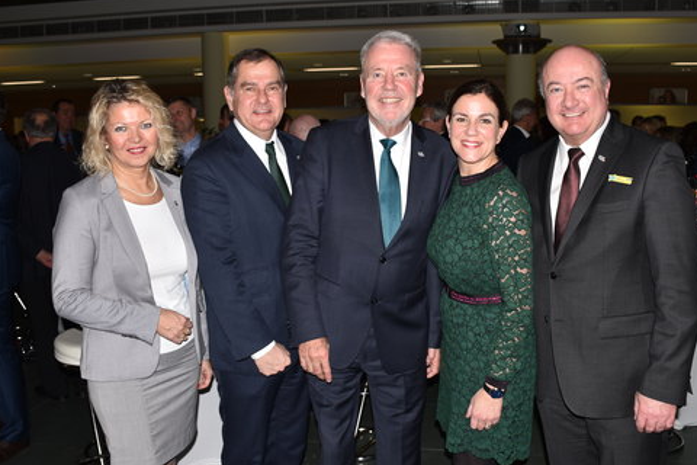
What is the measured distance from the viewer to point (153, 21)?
11.7 m

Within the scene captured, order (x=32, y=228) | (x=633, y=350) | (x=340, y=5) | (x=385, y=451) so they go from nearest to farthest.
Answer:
1. (x=633, y=350)
2. (x=385, y=451)
3. (x=32, y=228)
4. (x=340, y=5)

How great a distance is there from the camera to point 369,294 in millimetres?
2261

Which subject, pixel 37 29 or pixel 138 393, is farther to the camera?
pixel 37 29

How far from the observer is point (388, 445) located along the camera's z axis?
2349 mm

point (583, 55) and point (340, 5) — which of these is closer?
point (583, 55)

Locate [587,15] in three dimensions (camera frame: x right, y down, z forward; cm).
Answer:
(366, -332, 1009)

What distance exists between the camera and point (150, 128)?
2.23 m

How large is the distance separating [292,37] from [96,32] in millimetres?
3499

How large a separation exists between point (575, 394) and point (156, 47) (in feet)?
39.7

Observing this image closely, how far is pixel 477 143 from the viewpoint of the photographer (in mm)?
2096

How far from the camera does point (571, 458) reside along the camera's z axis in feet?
7.26

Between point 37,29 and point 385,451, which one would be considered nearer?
point 385,451

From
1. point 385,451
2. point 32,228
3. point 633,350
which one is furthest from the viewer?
point 32,228

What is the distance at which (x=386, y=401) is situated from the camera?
2341 millimetres

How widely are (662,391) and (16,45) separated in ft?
45.9

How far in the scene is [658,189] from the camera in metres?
1.88

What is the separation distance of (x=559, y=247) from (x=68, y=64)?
1345 cm

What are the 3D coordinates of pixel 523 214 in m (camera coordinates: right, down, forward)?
(0.53, -0.06, 2.01)

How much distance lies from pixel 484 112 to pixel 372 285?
676mm

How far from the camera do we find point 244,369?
2396 millimetres

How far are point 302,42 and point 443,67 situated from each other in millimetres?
3904

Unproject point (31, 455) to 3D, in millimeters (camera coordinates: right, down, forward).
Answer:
(-1720, 1210, 3673)
